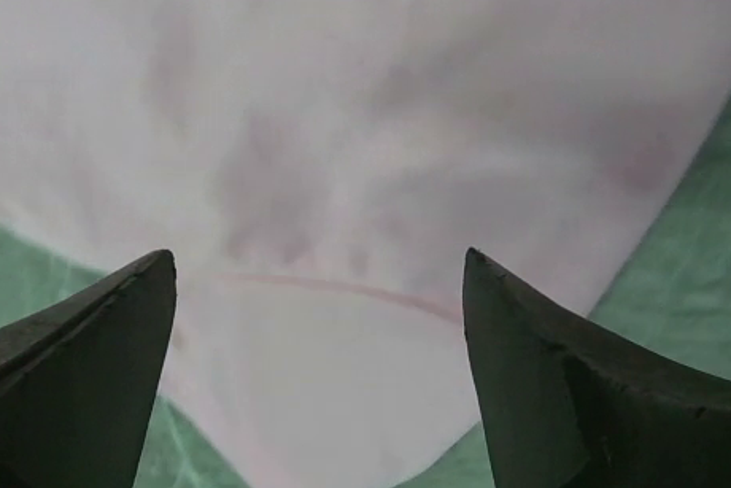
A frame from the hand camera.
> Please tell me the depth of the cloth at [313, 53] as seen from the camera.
~202 mm.
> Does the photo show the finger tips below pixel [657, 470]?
No.
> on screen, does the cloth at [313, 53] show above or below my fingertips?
Above.
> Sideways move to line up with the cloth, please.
Left by 3 mm.
